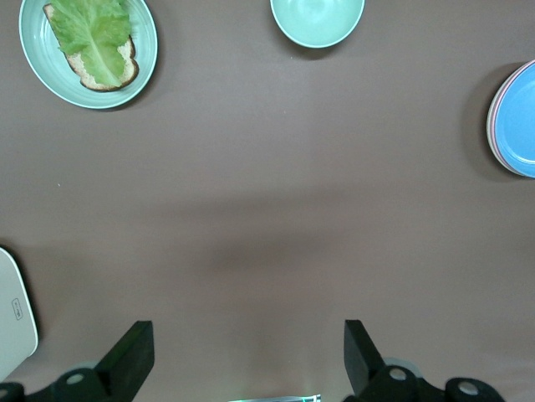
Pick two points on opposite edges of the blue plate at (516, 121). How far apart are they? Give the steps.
Actual size ≈ 14.9 cm
Edge pixels: (514, 79), (514, 169)
Size in pixels = 169 - 79 = 90 px
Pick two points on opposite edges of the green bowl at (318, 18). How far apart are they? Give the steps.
Actual size ≈ 11.6 cm
Edge pixels: (277, 24), (357, 24)
Size in pixels = 357 - 277 = 80 px
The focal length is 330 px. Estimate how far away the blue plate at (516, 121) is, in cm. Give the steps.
Depth = focal length * actual size / size in pixels = 330 * 14.9 / 90 = 54.6 cm
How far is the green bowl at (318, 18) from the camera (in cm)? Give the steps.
Depth = focal length * actual size / size in pixels = 330 * 11.6 / 80 = 47.9 cm
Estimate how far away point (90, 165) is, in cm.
54.7
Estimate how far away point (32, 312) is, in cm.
59.2
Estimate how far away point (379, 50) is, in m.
0.520
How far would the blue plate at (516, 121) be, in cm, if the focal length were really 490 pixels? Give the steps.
Depth = focal length * actual size / size in pixels = 490 * 14.9 / 90 = 81.1 cm
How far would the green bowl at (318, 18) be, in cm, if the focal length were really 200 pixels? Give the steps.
Depth = focal length * actual size / size in pixels = 200 * 11.6 / 80 = 29.0 cm
